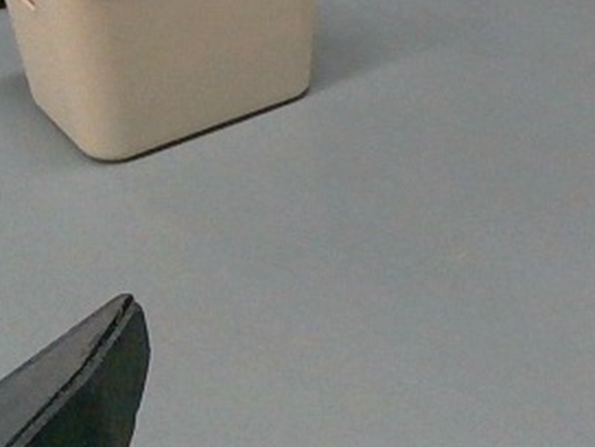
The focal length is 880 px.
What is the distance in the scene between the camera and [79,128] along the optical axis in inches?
45.99

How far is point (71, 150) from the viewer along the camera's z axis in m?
1.175

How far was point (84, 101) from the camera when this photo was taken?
1.140 m

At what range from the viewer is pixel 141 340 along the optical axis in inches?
4.12

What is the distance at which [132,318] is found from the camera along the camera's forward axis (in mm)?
101

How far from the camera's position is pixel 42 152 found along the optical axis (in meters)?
1.171
